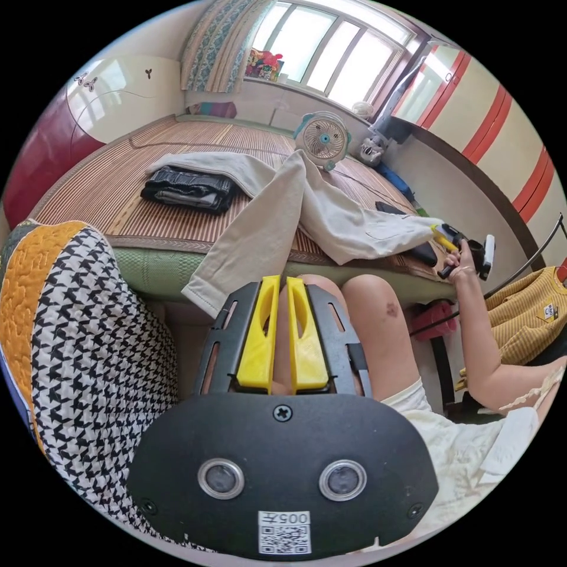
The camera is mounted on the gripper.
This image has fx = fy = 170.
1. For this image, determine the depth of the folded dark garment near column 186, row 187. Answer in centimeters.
33.1 cm.
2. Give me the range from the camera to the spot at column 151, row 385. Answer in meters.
0.307 m.
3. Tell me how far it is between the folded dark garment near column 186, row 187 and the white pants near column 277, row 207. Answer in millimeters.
240 mm.
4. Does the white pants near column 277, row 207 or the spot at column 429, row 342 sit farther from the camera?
The spot at column 429, row 342.
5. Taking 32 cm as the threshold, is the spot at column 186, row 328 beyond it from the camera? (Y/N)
Y.
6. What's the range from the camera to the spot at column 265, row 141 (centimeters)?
85.8 cm.
